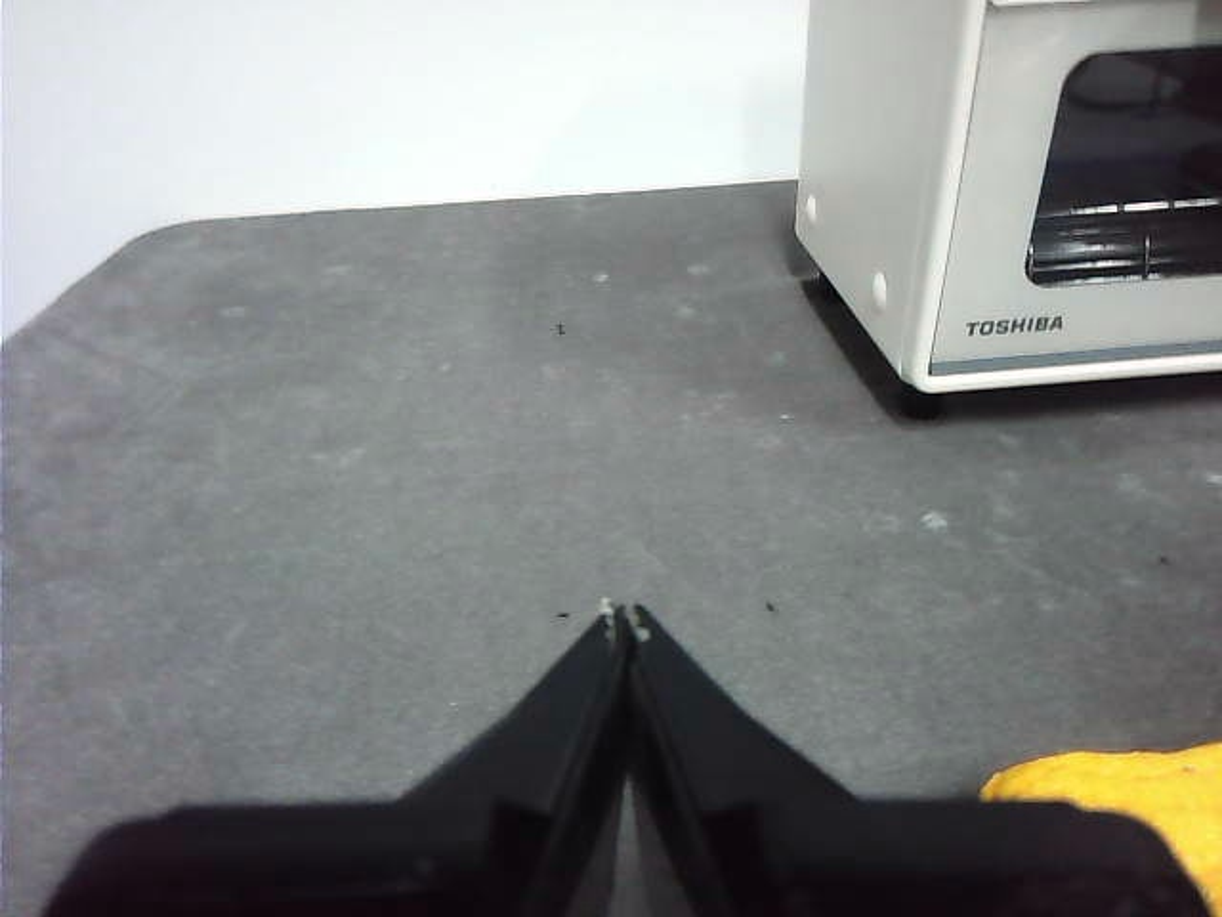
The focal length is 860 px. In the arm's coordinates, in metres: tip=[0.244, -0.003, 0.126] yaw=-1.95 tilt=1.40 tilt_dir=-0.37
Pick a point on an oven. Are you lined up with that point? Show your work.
Oven: at (1012, 191)
Spot straight below the gripper: below the image
Offset right in the image: about 0.146 m
Offset up in the image: about 0.245 m
Image right, in the arm's axes = (cos(yaw), sin(yaw)) = (cos(-1.95), sin(-1.95)) = (-0.370, -0.929)
Image up, in the arm's axes = (-sin(yaw), cos(yaw)) = (0.929, -0.370)
Move = offset right * image right + offset up * image up = 0.146 * (-0.370, -0.929) + 0.245 * (0.929, -0.370) = (0.174, -0.226) m
Target = tip + move = (0.244, -0.003) + (0.174, -0.226) = (0.418, -0.229) m
Length of the move = sqrt(0.174^2 + (-0.226)^2) = 0.285 m
Lined up (within 0.02 m)? 0.285 >= 0.02, so no
